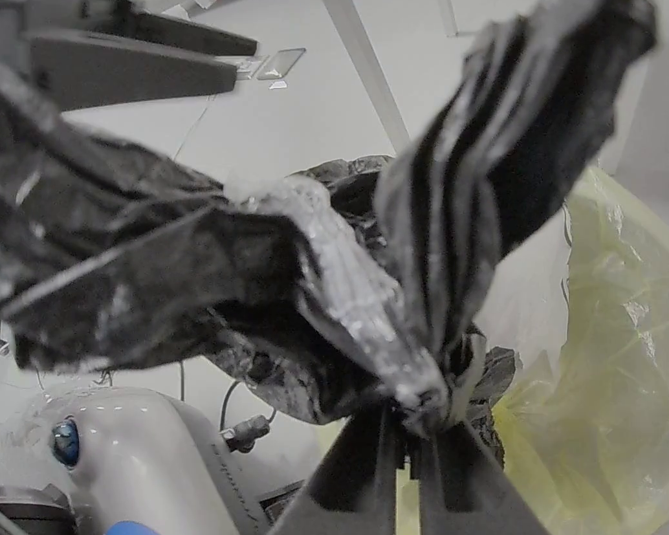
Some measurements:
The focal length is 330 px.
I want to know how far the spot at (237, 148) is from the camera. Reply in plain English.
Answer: The camera sees the spot at (237, 148) at a depth of 79.3 centimeters.
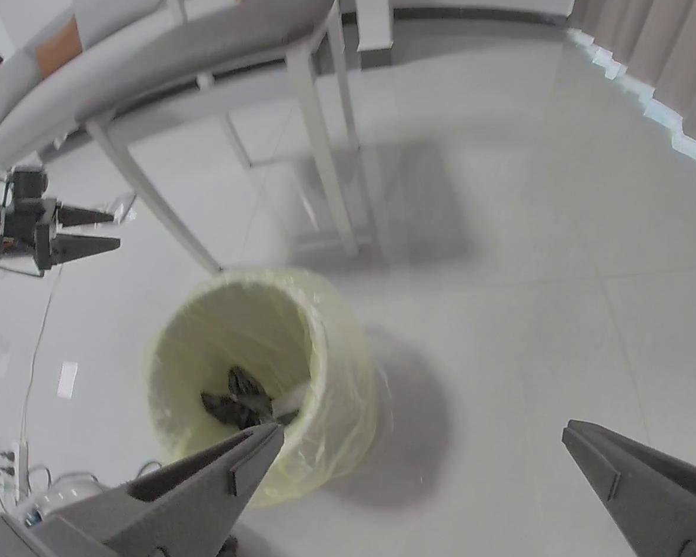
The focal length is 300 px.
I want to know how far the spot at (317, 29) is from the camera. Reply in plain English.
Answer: The camera sees the spot at (317, 29) at a depth of 29.9 centimeters.
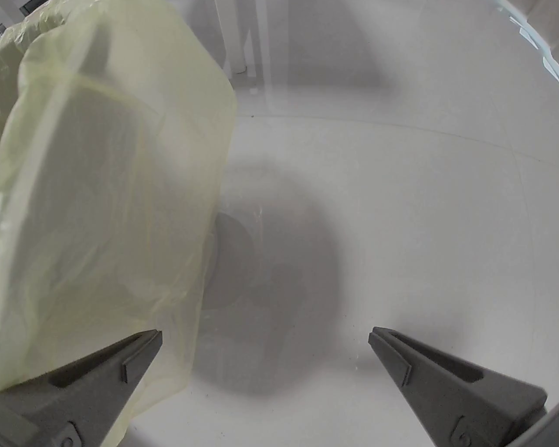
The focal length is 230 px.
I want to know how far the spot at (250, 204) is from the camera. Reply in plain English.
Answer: The camera sees the spot at (250, 204) at a depth of 27.8 centimeters.
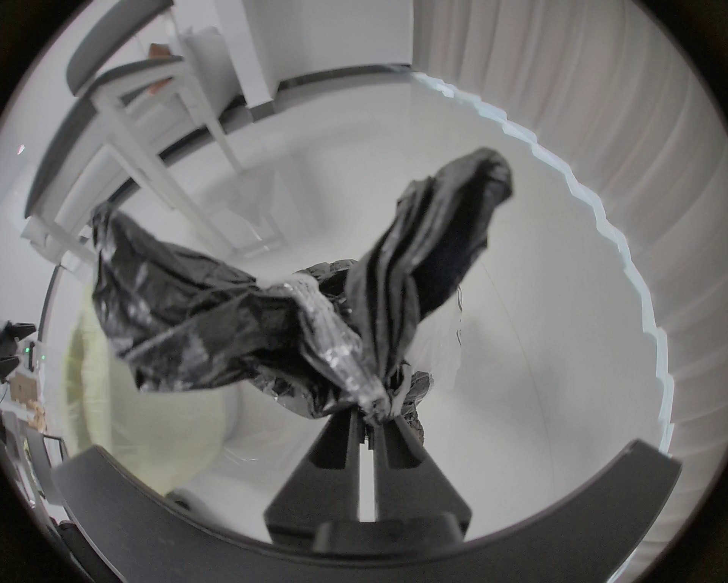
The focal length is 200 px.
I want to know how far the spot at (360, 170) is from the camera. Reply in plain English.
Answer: The camera sees the spot at (360, 170) at a depth of 49.1 centimeters.
